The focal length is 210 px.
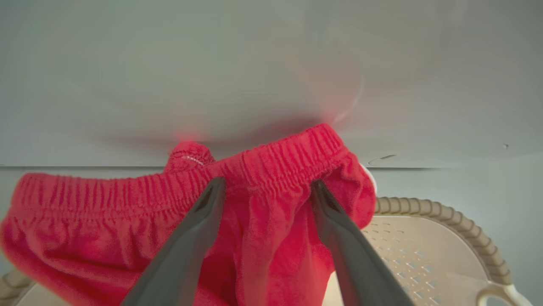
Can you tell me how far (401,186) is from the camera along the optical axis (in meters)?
0.260

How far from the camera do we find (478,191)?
0.279 m

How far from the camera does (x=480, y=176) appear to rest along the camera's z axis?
0.941ft

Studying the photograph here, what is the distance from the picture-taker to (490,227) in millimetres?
268

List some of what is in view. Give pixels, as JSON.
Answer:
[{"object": "clothes", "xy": [127, 221]}]

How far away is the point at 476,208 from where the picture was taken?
0.891 feet
